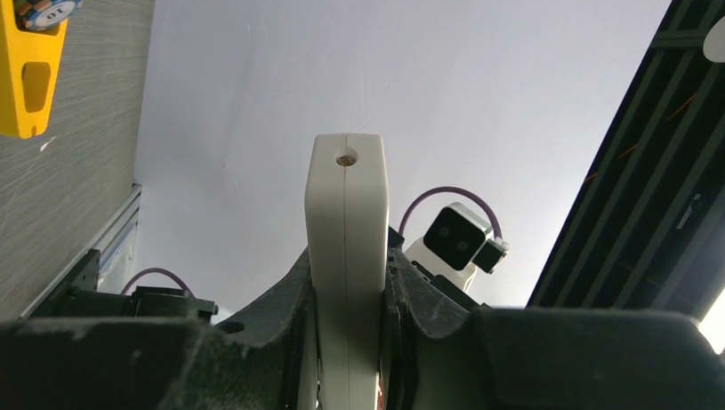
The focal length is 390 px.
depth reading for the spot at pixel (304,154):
716 mm
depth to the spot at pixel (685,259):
1710 mm
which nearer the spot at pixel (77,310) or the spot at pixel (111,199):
The spot at pixel (77,310)
